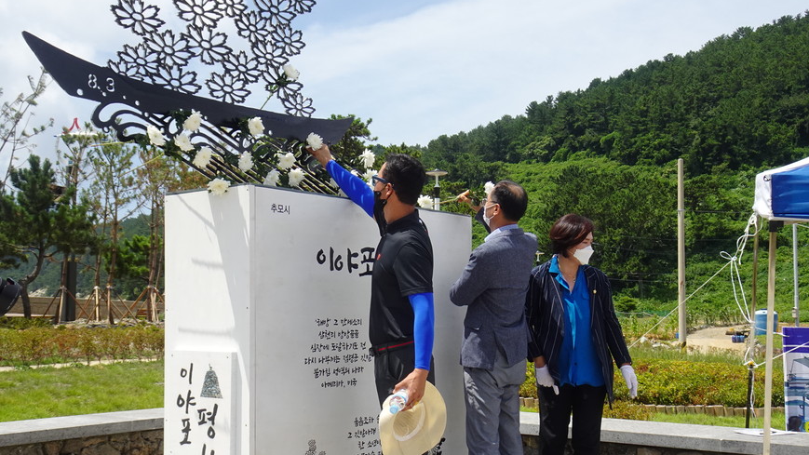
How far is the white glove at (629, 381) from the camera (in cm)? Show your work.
Endpoints: (624, 365), (636, 397)
Physical size ≈ 18.0 cm
Size in the image = √((636 - 624)² + (397 - 365)²) = 34 px
Focal length ≈ 900 px
Depth = focal length × physical size / size in the image = 900 × 18.0 / 34 = 476.5 cm
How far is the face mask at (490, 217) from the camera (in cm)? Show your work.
Endpoints: (490, 200), (490, 230)
Physical size ≈ 14.9 cm
Size in the image = 230 - 200 = 30 px
Depth = focal length × physical size / size in the image = 900 × 14.9 / 30 = 447.0 cm
